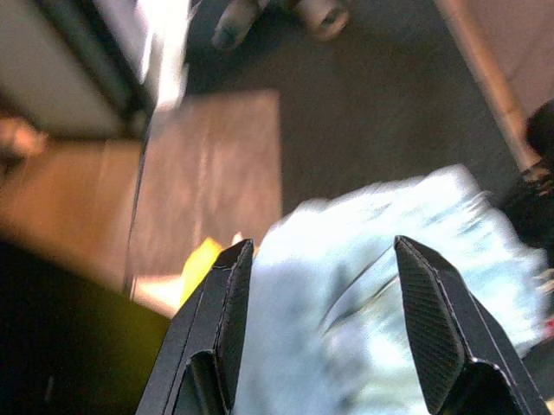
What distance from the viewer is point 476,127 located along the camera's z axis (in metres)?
0.922

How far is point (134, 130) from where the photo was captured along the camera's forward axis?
3.080 feet

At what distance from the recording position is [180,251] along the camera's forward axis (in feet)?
2.675

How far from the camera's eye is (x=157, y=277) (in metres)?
0.792

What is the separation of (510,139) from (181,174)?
2.728 ft

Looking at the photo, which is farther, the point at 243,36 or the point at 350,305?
the point at 243,36

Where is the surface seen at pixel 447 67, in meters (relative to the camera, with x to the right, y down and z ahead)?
(0.480, -0.410, 1.018)

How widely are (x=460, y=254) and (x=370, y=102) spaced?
0.826 metres

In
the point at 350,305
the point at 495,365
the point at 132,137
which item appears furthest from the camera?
the point at 132,137

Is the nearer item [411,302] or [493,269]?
[411,302]

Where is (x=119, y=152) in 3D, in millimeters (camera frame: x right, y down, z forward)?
(-429, -152, 937)

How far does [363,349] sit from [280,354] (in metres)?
0.050

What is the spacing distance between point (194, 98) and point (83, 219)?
43.9cm

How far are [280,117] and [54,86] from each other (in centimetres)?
52.9

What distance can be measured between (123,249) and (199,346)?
836 mm

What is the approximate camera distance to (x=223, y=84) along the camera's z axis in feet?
3.368

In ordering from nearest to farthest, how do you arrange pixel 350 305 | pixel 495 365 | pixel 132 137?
pixel 495 365
pixel 350 305
pixel 132 137

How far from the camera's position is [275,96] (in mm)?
993

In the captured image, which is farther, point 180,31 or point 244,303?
point 180,31

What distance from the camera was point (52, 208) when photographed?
34.51 inches

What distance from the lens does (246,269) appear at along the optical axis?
0.338ft

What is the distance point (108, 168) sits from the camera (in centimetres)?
91.9

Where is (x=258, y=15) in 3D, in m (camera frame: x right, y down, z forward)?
(-0.074, -0.634, 1.147)
